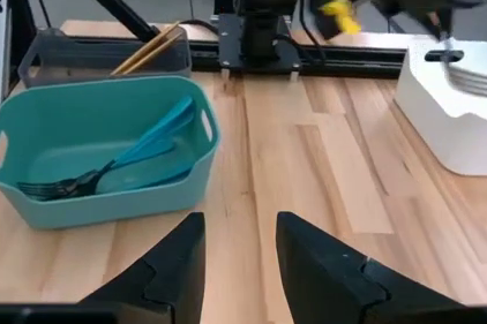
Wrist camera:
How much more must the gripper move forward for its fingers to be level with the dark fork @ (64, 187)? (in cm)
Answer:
roughly 25.3 cm
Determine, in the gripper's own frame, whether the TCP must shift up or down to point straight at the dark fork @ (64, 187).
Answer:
down
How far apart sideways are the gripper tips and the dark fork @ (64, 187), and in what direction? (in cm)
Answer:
16.2 cm left
